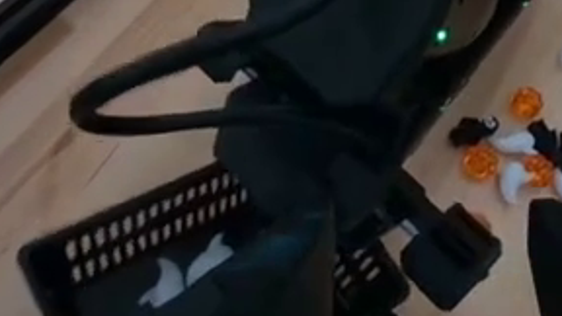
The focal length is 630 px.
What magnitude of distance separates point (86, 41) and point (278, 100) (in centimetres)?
24.5

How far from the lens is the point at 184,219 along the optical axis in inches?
14.12

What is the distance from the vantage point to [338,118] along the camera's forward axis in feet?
0.737

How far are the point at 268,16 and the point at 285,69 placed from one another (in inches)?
0.80

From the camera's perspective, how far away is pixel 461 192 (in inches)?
16.08

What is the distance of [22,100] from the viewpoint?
41.2cm

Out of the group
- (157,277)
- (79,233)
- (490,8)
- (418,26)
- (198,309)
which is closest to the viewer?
(198,309)

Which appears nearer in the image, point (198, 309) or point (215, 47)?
point (198, 309)

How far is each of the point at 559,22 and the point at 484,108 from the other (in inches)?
4.44

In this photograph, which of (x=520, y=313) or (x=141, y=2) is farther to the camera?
(x=141, y=2)

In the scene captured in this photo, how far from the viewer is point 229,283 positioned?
7.6 cm

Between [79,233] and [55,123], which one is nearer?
[79,233]

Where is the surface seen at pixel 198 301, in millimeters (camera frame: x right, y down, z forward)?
(-9, 15, 72)

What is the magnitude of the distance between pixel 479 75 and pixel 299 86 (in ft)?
0.907

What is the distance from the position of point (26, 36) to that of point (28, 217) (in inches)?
4.69

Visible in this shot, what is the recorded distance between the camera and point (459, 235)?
10.93 inches

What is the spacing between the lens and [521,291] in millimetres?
383

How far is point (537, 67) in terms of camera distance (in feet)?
1.495

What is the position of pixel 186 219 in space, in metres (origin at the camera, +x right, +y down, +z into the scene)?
(-0.049, 0.033, 0.360)

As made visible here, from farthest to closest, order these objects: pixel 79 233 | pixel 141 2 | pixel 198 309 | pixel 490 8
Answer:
pixel 141 2 > pixel 79 233 > pixel 490 8 > pixel 198 309

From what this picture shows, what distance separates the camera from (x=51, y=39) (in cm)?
43.2

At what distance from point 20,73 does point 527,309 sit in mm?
347

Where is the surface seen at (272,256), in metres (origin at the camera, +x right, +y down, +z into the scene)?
(-0.001, 0.012, 0.083)
